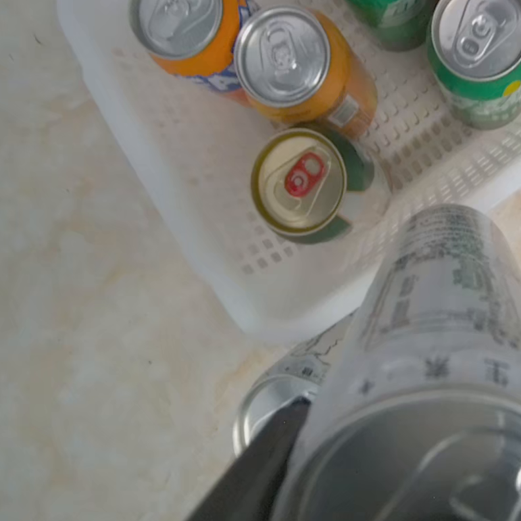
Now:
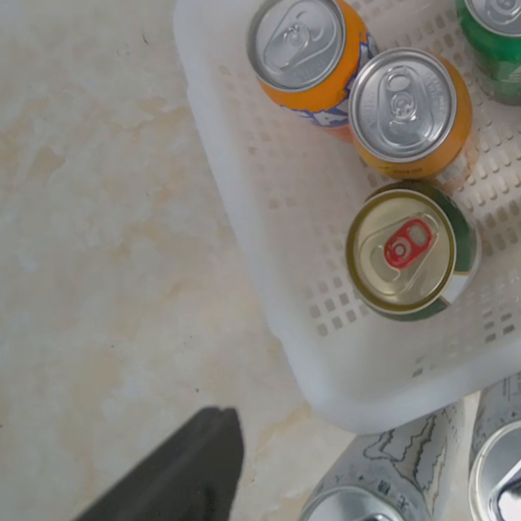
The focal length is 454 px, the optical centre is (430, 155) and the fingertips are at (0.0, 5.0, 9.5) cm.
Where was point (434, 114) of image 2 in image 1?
[312, 59]
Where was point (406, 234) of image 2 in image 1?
[302, 167]
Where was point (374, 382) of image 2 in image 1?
[299, 301]
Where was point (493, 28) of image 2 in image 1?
out of view
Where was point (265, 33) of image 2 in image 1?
[147, 9]
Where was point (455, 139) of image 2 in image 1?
[336, 79]
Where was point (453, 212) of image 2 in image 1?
[340, 142]
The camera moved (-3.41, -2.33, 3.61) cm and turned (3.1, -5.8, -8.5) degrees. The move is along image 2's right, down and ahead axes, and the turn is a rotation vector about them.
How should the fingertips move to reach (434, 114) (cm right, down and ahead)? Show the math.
Same point in image 1: (312, 59)
Lens distortion: small
Corrected for the turn = (312, 59) rotated by (-3.1, 5.8, 8.5) degrees = (374, 73)
Disparity in x = 374 − 434 = -60 px
Pixels from centre = 374 − 430 = -56 px
Depth = (focal length × move right − pixels from centre × move ahead) / disparity = (454 × (-3.41) − (-56) × 3.61) / (-60) = (-1548.14 − (-202.16)) / (-60) = -1345.98 / (-60) = 22.4 cm
Right of the camera = (x − centre x) × depth / focal length = (434 − 430) × 22.4 / 454 = 0.2 cm
Down from the camera = (y − centre y) × depth / focal length = (114 − 155) × 22.4 / 454 = -2.0 cm
From the fingertips = (right, down, depth) − fingertips = (0.2, -2.0, 22.4) − (0.0, 5.0, 9.5) = (0.2, -7.0, 12.9) cm
If I closed now, would that point be between the fingertips? no
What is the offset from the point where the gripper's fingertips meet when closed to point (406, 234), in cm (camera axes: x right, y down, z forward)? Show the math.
Same point in image 1: (302, 167)
Lens distortion: small
Corrected for the turn = (302, 167) rotated by (-3.1, 5.8, 8.5) degrees = (348, 176)
Disparity in x = 348 − 406 = -58 px
Pixels from centre = 348 − 430 = -82 px
Depth = (focal length × move right − pixels from centre × move ahead) / disparity = (454 × (-3.41) − (-82) × 3.61) / (-58) = (-1548.14 − (-296.02)) / (-58) = -1252.12 / (-58) = 21.6 cm
Right of the camera ≈ -1.1 cm
Down from the camera ≈ 3.5 cm
From the fingertips = (right, down, depth) − fingertips = (-1.1, 3.5, 21.6) − (0.0, 5.0, 9.5) = (-1.1, -1.5, 12.1) cm
If I closed now, would that point be between the fingertips? no
